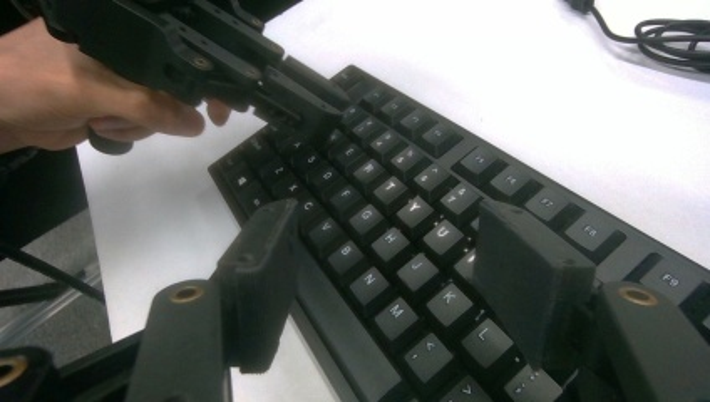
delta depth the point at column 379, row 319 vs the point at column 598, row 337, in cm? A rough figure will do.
8 centimeters
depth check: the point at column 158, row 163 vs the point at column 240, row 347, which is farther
the point at column 158, row 163
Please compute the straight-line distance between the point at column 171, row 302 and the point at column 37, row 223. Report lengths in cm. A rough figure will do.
147 centimeters
